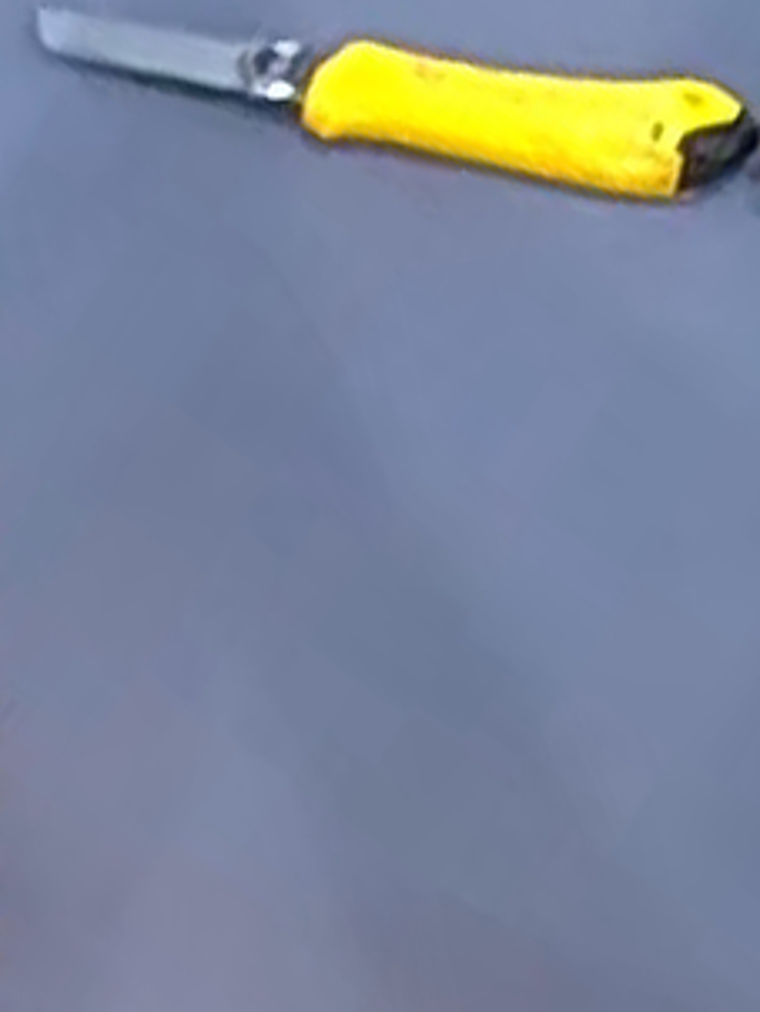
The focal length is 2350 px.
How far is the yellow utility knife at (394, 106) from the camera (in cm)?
72.7
